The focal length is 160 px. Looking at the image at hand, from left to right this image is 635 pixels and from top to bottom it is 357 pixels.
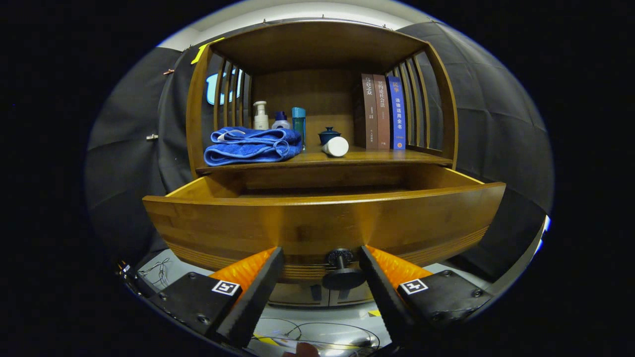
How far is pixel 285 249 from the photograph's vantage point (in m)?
0.143

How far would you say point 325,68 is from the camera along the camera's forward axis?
467 mm

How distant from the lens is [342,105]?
0.532m

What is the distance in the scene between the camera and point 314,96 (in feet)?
1.693

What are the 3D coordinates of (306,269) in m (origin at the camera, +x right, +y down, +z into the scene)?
(-0.016, 0.104, 0.151)

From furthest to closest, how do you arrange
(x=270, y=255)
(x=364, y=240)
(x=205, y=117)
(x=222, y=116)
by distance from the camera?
(x=205, y=117) → (x=222, y=116) → (x=364, y=240) → (x=270, y=255)

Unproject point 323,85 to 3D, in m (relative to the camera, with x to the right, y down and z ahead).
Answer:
(0.007, -0.429, 0.499)

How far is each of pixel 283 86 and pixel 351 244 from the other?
62.7 centimetres

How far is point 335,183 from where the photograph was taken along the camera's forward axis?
1.305ft

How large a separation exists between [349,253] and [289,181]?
11.38 inches

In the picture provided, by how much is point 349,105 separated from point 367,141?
0.740 ft

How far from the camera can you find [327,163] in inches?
10.15

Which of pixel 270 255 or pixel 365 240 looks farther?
pixel 365 240

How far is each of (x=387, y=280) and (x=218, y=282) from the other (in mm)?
100

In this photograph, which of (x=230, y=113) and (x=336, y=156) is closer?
(x=336, y=156)

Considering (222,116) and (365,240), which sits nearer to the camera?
(365,240)

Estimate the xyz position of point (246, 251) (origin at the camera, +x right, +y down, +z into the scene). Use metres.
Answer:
(-0.080, 0.081, 0.145)

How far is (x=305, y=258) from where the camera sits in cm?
14.7

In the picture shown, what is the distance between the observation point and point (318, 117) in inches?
21.60

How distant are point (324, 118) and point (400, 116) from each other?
0.274 metres

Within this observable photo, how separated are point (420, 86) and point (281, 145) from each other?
40.0 cm

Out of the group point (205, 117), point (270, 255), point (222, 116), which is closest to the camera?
point (270, 255)

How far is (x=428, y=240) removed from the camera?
14.7 cm
